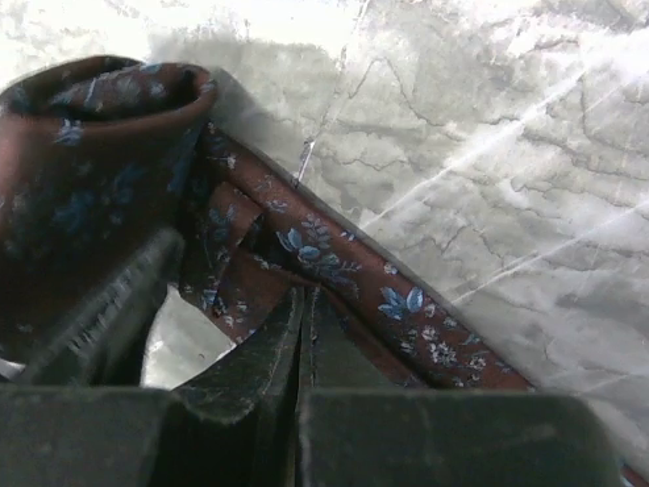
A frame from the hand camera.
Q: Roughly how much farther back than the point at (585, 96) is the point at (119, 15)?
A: I'd say 0.047 metres.
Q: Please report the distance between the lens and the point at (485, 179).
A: Maybe 0.117 metres.
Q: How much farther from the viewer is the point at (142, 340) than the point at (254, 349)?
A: Estimated 0.026 metres.
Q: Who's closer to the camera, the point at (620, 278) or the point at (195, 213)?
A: I'd say the point at (620, 278).
